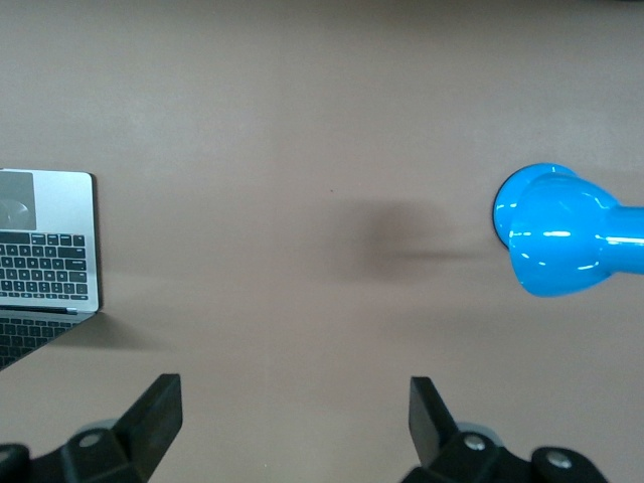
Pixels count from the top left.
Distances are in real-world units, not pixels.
distance from pixel [223, 98] to pixel [185, 20] = 0.115 m
distance camera to the laptop @ [48, 251] = 0.578 m
pixel [293, 385] distance from viewpoint = 0.623 m
distant one of pixel [472, 129], the lamp @ [558, 231] = pixel [472, 129]
sensor-to-pixel [223, 98] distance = 0.552 m
depth of pixel [185, 20] = 0.536 m
depth reading for pixel [488, 369] = 0.619 m
the laptop @ [48, 251]–pixel [293, 385] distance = 0.425 m
